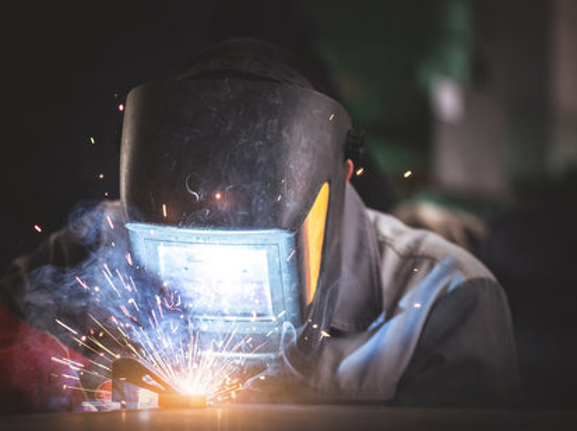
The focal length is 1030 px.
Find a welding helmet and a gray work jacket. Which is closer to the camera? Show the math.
Welding helmet: at (238, 193), depth ~ 98.3 cm
Gray work jacket: at (363, 354), depth ~ 125.4 cm
Compare the depths: 98.3 < 125.4
Answer: welding helmet
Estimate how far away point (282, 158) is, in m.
1.01
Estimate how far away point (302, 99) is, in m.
1.04
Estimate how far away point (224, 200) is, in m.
0.98
